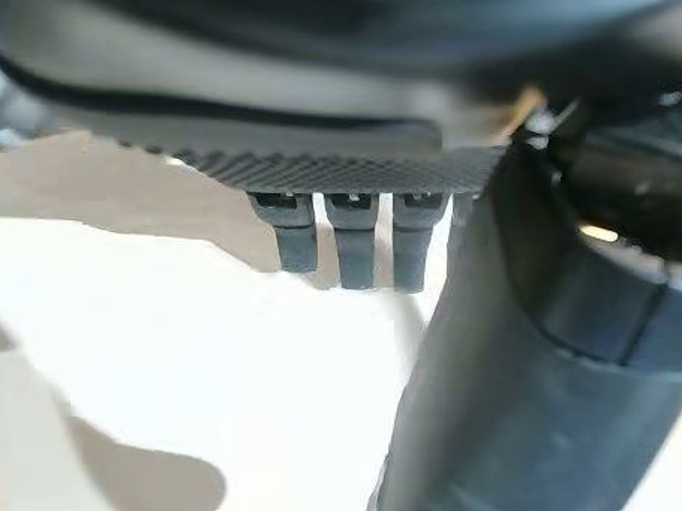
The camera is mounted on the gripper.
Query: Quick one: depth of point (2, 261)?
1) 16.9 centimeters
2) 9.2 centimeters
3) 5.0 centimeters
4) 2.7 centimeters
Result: 1) 16.9 centimeters
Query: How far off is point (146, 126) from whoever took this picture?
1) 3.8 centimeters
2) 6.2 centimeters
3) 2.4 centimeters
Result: 2) 6.2 centimeters
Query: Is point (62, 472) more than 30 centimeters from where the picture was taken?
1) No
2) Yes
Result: 1) No
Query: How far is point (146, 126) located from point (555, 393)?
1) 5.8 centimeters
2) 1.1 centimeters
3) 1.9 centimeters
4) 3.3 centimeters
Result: 1) 5.8 centimeters
